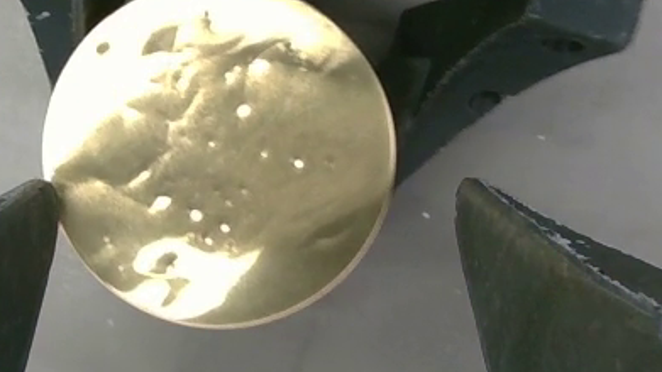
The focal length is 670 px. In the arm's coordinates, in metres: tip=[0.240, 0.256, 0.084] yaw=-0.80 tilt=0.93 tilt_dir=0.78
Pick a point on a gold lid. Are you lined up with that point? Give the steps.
Gold lid: pixel (222, 144)
Going straight down, the gripper lands at: (256, 203)
Error right in the picture ~ -0.008 m
Error up in the picture ~ 0.013 m
Picture right, in the arm's axes = (cos(yaw), sin(yaw)) = (cos(-0.80), sin(-0.80)) = (0.697, -0.717)
Picture up, in the arm's axes = (-sin(yaw), cos(yaw)) = (0.717, 0.697)
Move = error right * picture right + error up * picture up = -0.008 * (0.697, -0.717) + 0.013 * (0.717, 0.697) = (0.004, 0.015) m
Goal = tip + move = (0.240, 0.256) + (0.004, 0.015) = (0.244, 0.271) m
Distance to move = sqrt(0.004**2 + 0.015**2) = 0.016 m
Lined up (within 0.02 m)? 0.016 < 0.02, so yes
